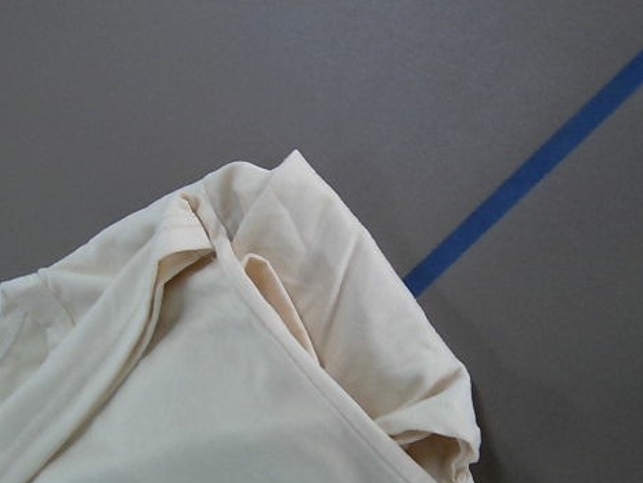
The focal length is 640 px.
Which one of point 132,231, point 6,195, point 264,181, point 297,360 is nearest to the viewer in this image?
point 297,360

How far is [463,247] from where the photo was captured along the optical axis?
10.21 inches

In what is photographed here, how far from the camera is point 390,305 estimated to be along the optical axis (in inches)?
9.89

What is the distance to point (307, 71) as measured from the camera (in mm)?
309

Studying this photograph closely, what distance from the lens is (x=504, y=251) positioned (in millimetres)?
252

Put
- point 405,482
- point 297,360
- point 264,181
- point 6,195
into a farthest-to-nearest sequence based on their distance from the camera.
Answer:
1. point 6,195
2. point 264,181
3. point 297,360
4. point 405,482

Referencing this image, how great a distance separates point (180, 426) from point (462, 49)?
0.201 m

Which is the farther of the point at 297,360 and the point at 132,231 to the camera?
the point at 132,231

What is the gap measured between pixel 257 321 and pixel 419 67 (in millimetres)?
132

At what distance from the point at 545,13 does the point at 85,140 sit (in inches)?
9.54

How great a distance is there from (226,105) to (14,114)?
0.147 metres

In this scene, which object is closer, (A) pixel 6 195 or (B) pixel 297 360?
(B) pixel 297 360

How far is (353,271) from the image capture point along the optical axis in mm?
259

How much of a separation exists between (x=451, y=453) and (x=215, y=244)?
5.29 inches

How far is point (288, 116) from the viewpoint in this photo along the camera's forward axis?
1.007 ft

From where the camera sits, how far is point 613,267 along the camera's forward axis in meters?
0.235

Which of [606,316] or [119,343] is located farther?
[119,343]

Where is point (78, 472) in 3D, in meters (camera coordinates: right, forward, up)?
(-0.112, 0.290, -0.106)

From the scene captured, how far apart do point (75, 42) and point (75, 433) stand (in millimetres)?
222

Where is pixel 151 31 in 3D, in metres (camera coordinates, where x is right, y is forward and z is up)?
(-0.092, 0.356, 0.114)

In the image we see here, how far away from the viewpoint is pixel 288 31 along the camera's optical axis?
31.9 cm

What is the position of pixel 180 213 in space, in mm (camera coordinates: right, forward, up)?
(-64, 292, 12)

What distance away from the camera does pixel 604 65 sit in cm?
25.4
